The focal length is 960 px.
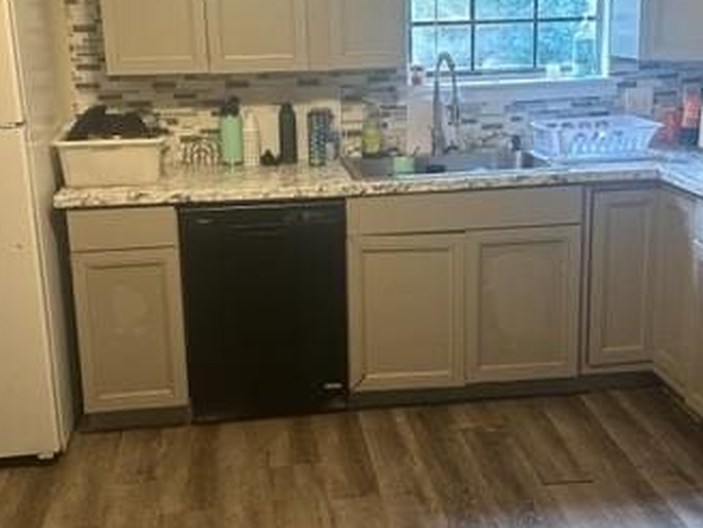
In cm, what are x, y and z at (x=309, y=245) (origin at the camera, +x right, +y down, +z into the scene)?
(-15, -7, 343)

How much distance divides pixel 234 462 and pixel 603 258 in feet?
5.06

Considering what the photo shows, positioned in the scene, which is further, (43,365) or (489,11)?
(489,11)

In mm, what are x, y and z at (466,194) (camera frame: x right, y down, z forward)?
(416, -253, 3459)

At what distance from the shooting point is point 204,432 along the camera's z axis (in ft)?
11.6

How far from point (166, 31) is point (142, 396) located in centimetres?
134

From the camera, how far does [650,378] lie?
380 centimetres

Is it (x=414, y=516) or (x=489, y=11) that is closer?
(x=414, y=516)

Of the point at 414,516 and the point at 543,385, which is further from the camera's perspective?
the point at 543,385

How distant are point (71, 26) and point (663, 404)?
107 inches

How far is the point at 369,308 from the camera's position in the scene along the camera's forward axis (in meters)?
3.54

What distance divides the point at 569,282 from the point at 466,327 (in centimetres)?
42

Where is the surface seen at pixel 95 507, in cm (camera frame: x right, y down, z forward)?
(-80, 76, 304)

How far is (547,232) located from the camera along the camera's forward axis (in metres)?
3.54

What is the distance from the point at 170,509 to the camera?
3011 mm

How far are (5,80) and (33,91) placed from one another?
0.20 m

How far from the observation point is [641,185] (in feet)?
11.6

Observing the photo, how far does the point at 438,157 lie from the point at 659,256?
3.15 ft

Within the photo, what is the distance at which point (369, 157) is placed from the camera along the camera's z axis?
3889 millimetres

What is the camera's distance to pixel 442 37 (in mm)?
4023

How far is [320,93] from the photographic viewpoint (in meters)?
3.92
